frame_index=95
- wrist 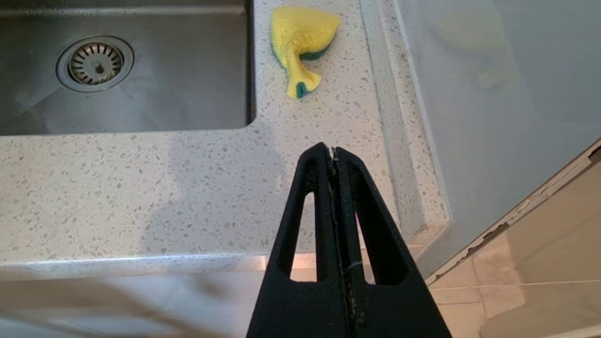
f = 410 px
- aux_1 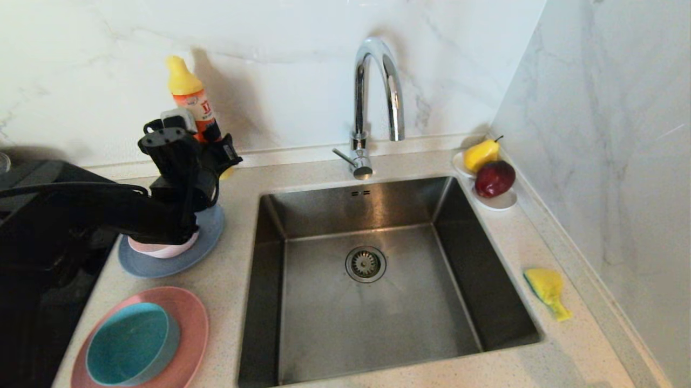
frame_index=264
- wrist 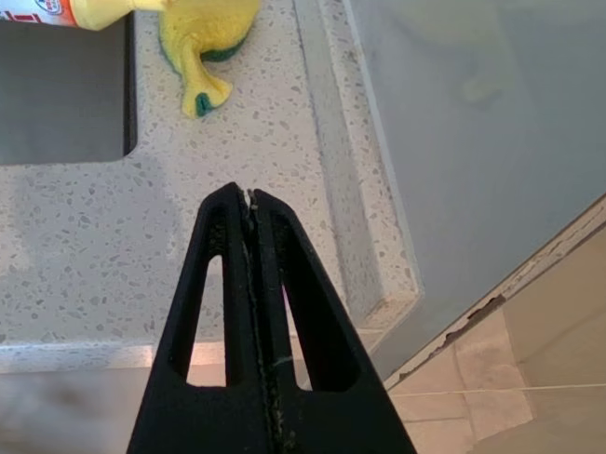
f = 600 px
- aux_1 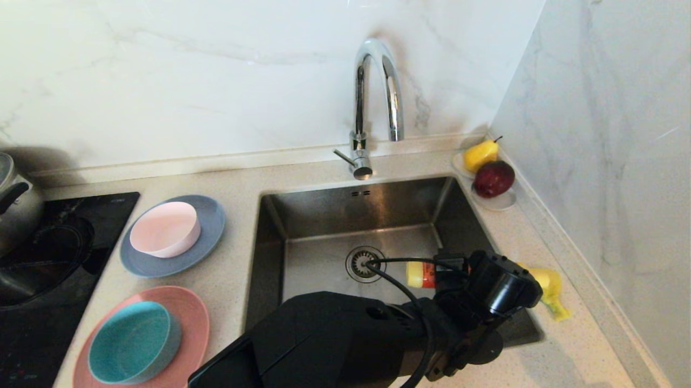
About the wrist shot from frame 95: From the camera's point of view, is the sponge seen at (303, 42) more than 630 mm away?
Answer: No
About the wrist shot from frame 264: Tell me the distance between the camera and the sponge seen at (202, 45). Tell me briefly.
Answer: Its depth is about 343 mm.
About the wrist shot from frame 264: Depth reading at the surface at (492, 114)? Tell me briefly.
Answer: The depth is 216 mm.
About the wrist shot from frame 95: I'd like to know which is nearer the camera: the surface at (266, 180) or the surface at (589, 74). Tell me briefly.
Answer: Closer: the surface at (589, 74)
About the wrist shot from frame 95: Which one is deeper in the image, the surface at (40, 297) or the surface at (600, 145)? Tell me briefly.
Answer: The surface at (40, 297) lies farther out.
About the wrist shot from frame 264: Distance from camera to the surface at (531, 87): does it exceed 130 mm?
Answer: Yes
